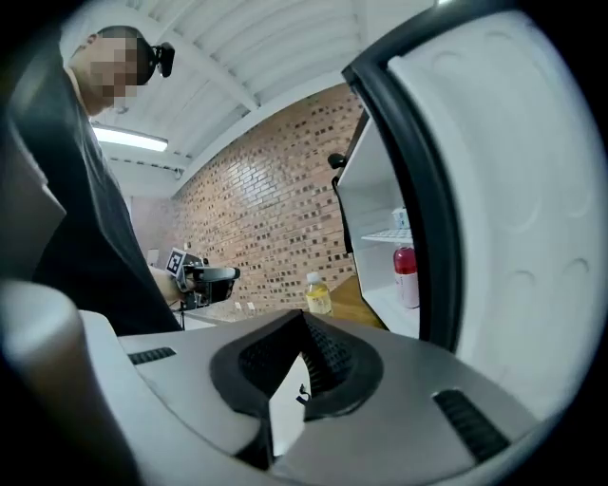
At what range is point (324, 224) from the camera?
50.36 inches

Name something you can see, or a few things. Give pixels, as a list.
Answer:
- fridge door [513,191]

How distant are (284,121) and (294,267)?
1564mm

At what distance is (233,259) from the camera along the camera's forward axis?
1736mm

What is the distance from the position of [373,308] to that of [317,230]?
0.967 meters

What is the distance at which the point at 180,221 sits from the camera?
2.140m

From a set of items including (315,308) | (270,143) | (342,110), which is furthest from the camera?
(270,143)

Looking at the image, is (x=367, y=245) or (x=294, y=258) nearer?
(x=367, y=245)

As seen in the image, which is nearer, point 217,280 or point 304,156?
point 217,280

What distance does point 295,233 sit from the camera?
1.387 m

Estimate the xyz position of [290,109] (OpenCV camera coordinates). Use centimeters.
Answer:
(-12.7, -142.0, 125.3)

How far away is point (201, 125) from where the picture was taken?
1.420m

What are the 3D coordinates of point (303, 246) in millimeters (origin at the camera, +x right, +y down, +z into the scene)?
(16, 69, 1376)

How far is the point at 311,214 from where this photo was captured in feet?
4.306

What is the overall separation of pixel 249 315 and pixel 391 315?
1.960 meters

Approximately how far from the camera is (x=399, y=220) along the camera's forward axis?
0.382 meters

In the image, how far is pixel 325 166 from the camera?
1.216m

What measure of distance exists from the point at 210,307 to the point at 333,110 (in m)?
3.294
